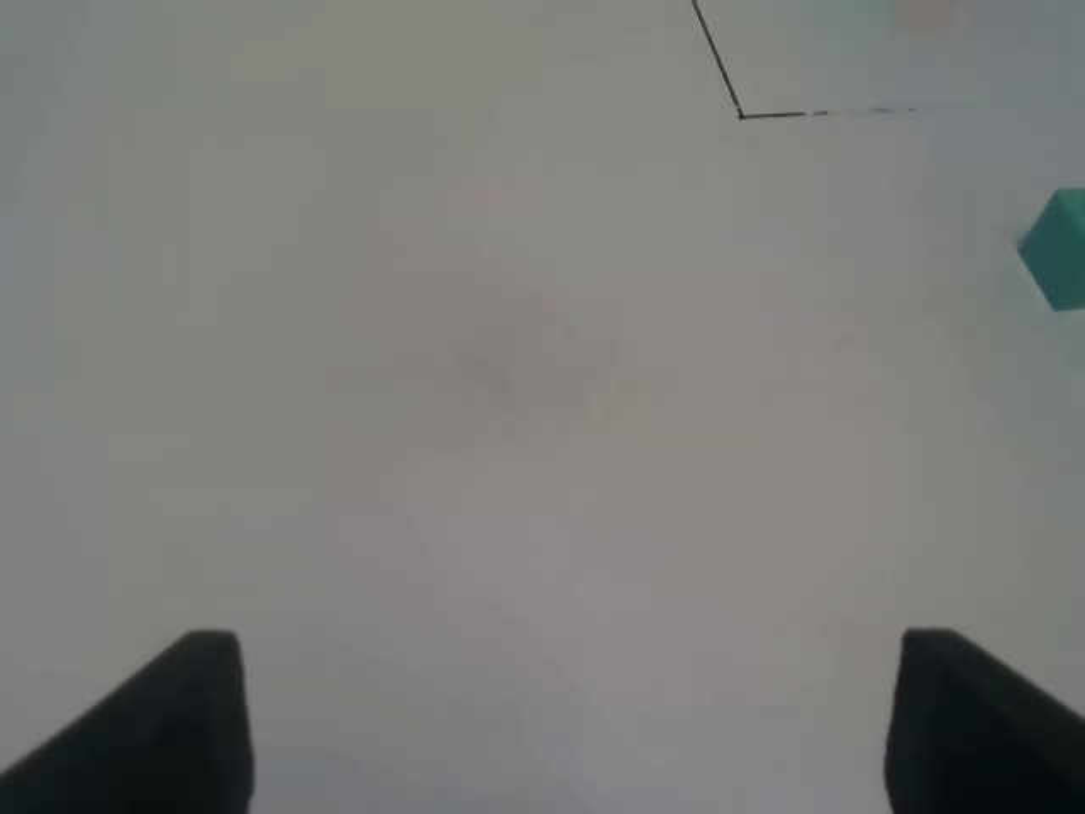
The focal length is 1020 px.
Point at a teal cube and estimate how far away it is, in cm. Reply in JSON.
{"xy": [1053, 250], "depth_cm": 46.6}
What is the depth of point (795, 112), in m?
0.53
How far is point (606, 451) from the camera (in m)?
0.40
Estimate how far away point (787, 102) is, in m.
0.53
